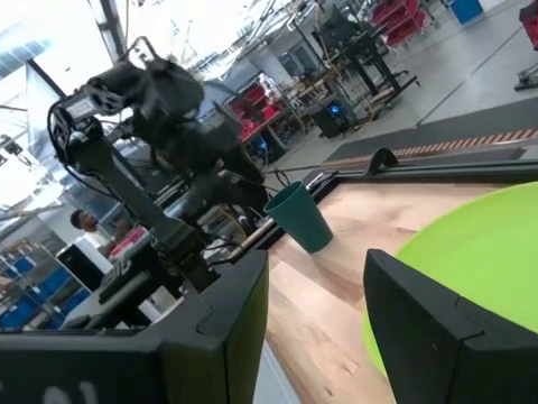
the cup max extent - 12.5 centimeters
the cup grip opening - 6.8 centimeters
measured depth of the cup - 59.8 centimeters
